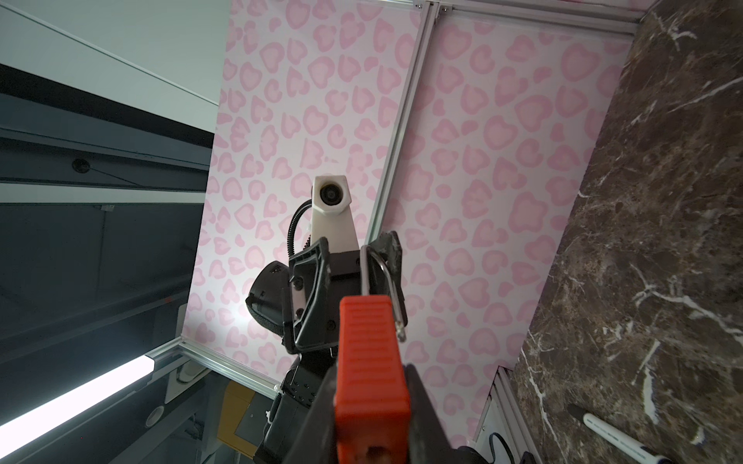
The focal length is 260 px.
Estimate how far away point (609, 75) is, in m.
0.539
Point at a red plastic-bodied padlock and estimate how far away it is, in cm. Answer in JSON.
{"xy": [372, 398], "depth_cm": 6.9}
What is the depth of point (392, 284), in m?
0.170
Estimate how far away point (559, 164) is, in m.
0.577
